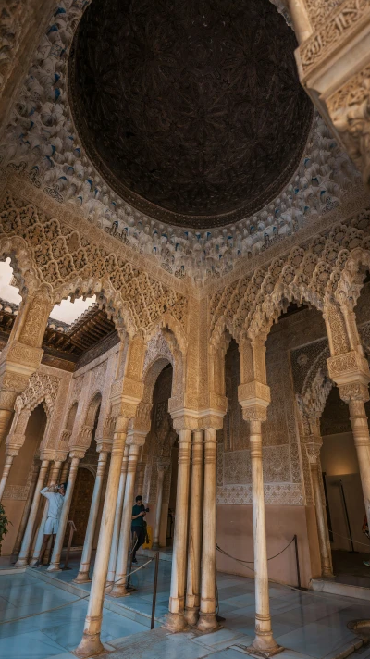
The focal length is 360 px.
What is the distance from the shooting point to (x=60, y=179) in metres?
4.59

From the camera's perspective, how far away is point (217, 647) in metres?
3.44

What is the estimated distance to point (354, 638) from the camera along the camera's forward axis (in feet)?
11.9

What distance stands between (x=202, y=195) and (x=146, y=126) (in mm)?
1227

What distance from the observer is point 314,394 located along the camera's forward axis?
7.16m

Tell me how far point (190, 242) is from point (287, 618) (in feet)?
18.0

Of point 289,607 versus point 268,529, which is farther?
point 268,529

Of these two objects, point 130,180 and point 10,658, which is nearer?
point 10,658

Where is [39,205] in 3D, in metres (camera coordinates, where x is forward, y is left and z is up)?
(4.48, 1.75, 1.48)

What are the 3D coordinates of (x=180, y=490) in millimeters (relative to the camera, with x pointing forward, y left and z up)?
(4716, 53, -2181)

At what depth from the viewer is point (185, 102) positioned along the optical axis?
5115 mm

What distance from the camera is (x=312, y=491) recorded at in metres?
6.69

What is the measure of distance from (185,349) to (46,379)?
6.19 m

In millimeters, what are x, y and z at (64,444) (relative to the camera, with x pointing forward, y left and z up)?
(9278, 3140, -3025)

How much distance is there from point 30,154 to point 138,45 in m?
1.90

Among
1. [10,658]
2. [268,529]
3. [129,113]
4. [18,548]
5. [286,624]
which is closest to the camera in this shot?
[10,658]

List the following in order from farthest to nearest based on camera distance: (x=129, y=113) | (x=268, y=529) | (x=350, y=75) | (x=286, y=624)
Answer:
1. (x=268, y=529)
2. (x=129, y=113)
3. (x=286, y=624)
4. (x=350, y=75)

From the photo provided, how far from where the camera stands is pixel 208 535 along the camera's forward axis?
4.37 metres

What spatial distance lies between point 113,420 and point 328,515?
8.04 metres

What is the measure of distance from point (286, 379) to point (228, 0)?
6.06 metres

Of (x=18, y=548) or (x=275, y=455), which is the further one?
(x=18, y=548)

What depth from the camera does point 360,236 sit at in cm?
413

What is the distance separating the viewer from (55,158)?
174 inches
